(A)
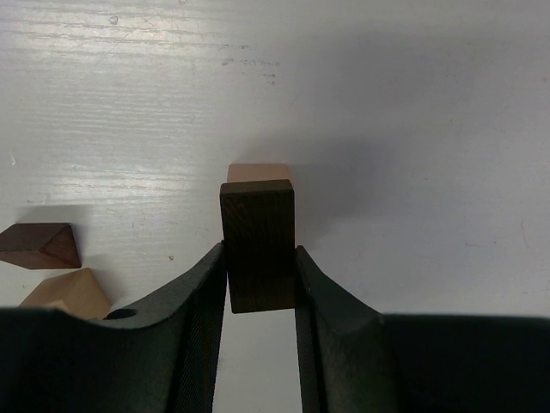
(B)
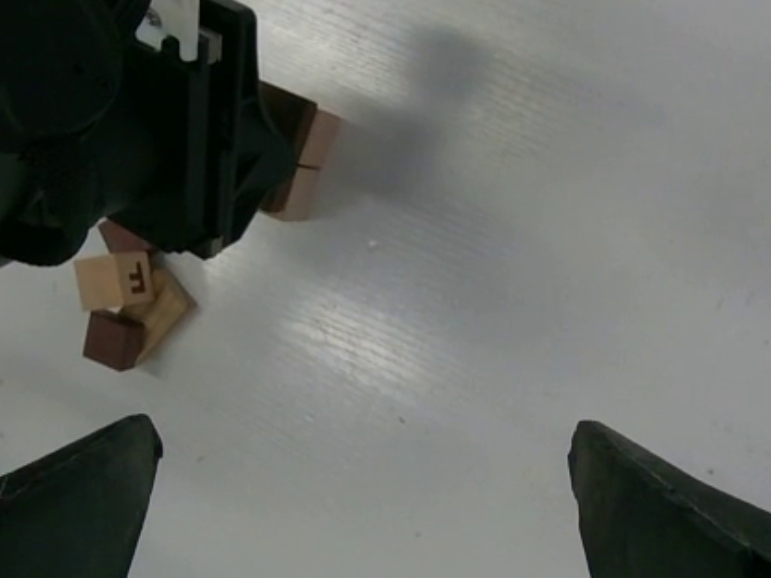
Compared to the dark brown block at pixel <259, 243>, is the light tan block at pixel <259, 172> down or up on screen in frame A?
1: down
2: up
2
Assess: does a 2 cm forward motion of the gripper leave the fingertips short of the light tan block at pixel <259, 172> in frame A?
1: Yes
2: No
1
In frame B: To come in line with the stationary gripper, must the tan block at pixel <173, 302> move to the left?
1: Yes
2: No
2
